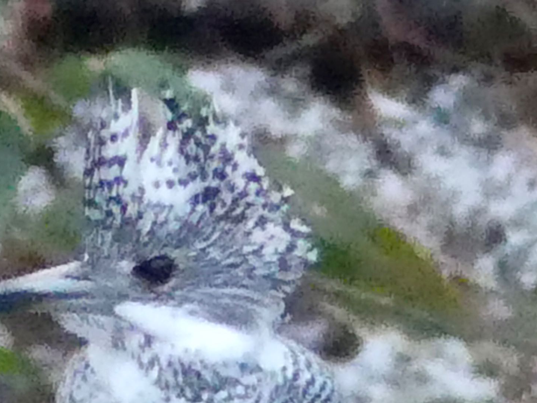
Between the bird at (204, 359) and the green leaf at (371, 256), what's the distance (mm)? A rough figure will do. -> 219 millimetres.
Between the green leaf at (371, 256) and the bird at (204, 359), what's closest to the camera? -> The bird.
Determine whether pixel (498, 101) is located at a distance greater than 2600 millimetres from the camera. (yes/no) -> No.
Give me the range from the camera to pixel (8, 292). Report lengths in mm. A rough figure will do. -> 778 millimetres.
Find the depth of pixel (351, 265). Report lengths in mm. A rough figure will do. -> 985 millimetres.
Give the depth of pixel (244, 375) relative to the camera. Report lengths in mm. A rough figure will do. -> 804 millimetres.
